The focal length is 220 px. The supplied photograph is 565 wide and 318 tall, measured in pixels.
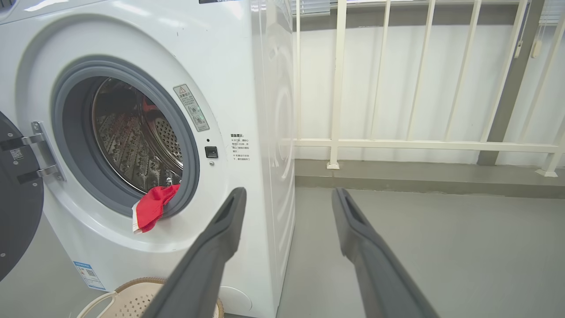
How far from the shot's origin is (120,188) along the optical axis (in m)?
0.525

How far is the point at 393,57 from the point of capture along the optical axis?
3.325ft

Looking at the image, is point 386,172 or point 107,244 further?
point 386,172

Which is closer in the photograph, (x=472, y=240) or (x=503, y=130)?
(x=472, y=240)

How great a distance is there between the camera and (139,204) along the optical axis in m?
0.462

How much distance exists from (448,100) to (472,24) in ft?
1.111

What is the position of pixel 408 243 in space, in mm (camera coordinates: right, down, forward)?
(446, 297, 746)

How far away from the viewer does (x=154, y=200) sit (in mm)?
459

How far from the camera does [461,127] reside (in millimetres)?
1085

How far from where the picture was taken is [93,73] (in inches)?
14.31

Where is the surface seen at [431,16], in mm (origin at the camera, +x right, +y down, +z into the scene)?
(655, -622, 904)

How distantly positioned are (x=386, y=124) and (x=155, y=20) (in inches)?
43.74

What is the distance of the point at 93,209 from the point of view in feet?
1.636

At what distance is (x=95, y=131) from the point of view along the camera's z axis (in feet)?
1.661

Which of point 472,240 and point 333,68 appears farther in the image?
point 333,68

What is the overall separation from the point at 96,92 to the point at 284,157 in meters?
0.453

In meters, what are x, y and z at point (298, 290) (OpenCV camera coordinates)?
(0.049, 0.377, 0.610)

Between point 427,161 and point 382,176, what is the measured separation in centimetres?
35.5

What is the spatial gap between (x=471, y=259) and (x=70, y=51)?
113.7cm

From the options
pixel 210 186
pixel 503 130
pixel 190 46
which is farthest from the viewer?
pixel 503 130

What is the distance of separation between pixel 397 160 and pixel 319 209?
0.617 m

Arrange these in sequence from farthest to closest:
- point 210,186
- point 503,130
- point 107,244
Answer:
point 503,130, point 107,244, point 210,186

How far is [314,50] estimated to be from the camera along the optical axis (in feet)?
3.376
